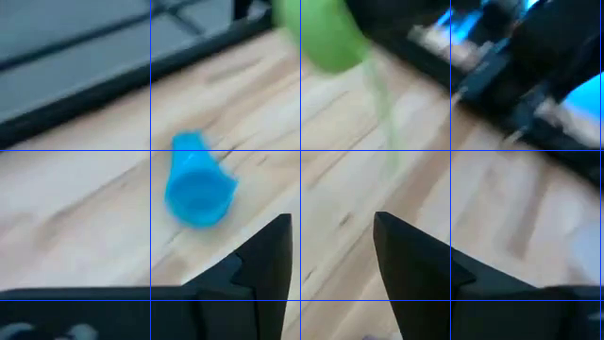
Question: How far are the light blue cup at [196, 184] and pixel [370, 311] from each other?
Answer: roughly 21.1 cm

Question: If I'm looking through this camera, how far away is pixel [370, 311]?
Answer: roughly 29.2 cm

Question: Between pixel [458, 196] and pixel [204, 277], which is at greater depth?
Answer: pixel [458, 196]

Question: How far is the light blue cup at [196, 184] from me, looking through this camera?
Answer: roughly 30.9 cm

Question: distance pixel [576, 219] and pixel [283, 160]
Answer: roughly 41.9 cm

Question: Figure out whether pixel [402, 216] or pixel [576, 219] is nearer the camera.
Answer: pixel [402, 216]

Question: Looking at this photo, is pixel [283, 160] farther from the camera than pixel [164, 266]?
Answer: yes

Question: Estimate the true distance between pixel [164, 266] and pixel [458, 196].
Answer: roughly 36.4 cm

